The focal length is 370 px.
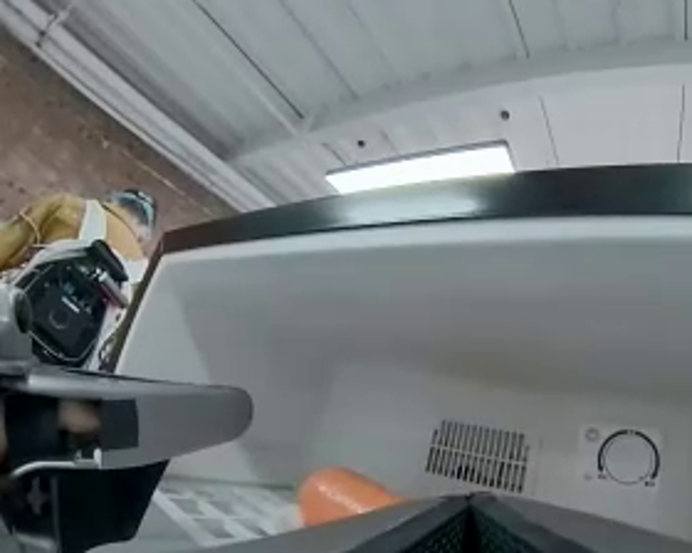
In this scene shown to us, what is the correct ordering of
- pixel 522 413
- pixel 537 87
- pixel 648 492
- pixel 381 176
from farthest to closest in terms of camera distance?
pixel 381 176
pixel 537 87
pixel 522 413
pixel 648 492

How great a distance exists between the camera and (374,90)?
2.12 meters

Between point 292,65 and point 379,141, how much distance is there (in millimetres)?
727

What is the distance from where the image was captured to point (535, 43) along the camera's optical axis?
4.755 ft

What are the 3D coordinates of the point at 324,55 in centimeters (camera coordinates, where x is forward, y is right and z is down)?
(202.1, -17.0, -122.9)

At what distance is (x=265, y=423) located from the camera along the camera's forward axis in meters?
0.32

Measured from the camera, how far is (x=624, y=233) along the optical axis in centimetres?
9.5

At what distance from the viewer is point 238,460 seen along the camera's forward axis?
12.01 inches

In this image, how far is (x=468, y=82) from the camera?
5.492 ft

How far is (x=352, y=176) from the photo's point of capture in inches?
90.46

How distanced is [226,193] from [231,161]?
0.805 feet

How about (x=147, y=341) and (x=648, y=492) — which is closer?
(x=648, y=492)

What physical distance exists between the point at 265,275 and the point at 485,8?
1.81 m

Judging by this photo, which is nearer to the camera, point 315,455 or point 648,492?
point 648,492

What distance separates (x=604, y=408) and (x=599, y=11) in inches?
69.94

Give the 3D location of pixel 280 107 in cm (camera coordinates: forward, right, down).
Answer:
(245.4, -46.0, -109.6)

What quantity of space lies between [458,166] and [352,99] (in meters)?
0.82

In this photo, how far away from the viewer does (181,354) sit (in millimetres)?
282

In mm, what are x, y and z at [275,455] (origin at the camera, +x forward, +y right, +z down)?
(324, -69, 158)

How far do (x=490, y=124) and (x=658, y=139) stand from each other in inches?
38.23

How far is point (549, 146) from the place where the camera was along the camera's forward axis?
1943mm

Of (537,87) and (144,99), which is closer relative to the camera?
(537,87)

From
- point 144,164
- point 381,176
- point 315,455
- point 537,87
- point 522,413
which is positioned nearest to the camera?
point 522,413
